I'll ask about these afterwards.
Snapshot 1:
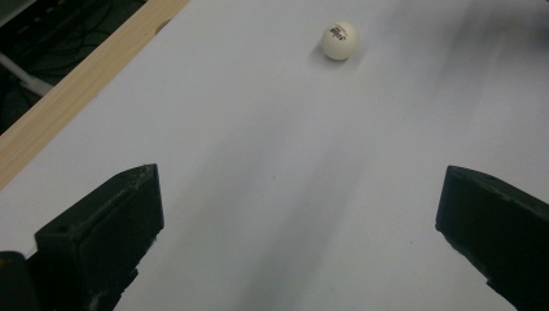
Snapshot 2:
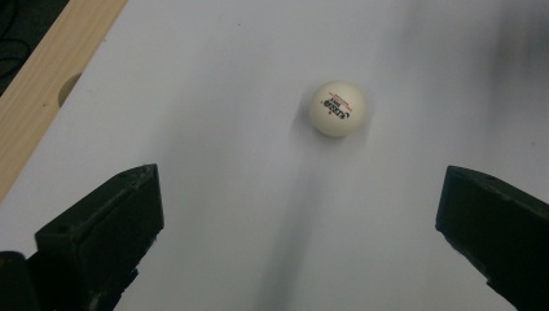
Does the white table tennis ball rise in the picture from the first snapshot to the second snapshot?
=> no
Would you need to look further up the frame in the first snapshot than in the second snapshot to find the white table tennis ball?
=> yes
